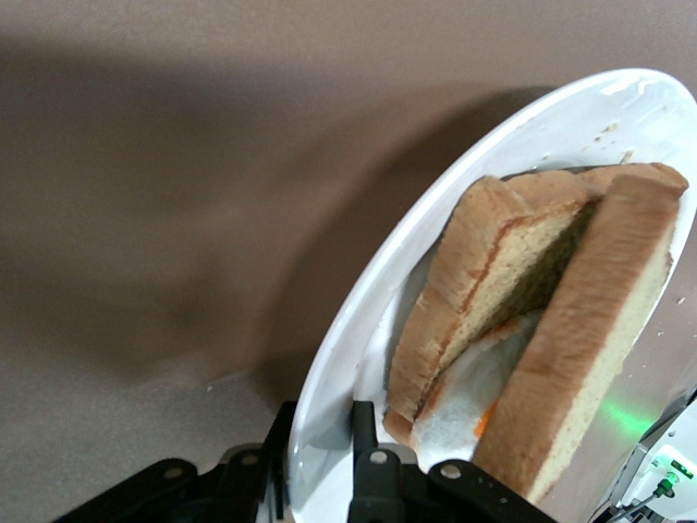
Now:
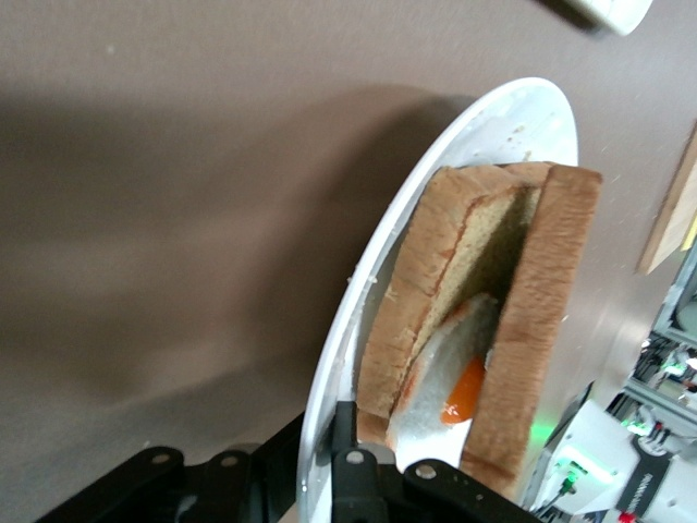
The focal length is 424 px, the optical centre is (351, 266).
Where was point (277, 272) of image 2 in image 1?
[344, 219]
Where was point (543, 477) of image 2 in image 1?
[635, 474]
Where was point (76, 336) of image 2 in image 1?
[134, 270]
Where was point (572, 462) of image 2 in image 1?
[674, 462]
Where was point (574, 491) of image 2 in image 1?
[672, 495]
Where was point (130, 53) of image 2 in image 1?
out of view
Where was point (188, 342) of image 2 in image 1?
[248, 288]
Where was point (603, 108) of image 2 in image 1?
out of view
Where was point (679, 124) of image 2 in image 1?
out of view
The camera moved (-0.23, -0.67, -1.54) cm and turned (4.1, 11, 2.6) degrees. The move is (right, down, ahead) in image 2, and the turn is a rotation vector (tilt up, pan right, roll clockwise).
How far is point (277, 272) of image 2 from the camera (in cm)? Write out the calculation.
Match in image 1: (344, 219)
Lens distortion: small
Without the rotation = (344, 219) rotated by (-4.1, -11, -2.6) degrees = (260, 251)
Shift in y = 251 − 272 = -21 px
Pixels from centre = 251 − 266 = -15 px
Depth = (focal length × move down − pixels from centre × move ahead) / shift = (424 × (-0.67) − (-15) × (-1.54)) / (-21) = (-284.08 − 23.1) / (-21) = -307.18 / (-21) = 14.6 cm
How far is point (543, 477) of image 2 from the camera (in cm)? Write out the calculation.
Match in image 1: (635, 474)
Lens distortion: small
Without the rotation = (635, 474) rotated by (-4.1, -11, -2.6) degrees = (546, 478)
Shift in x = 546 − 543 = 3 px, too small to triangulate
Depth ≈ 64.6 cm
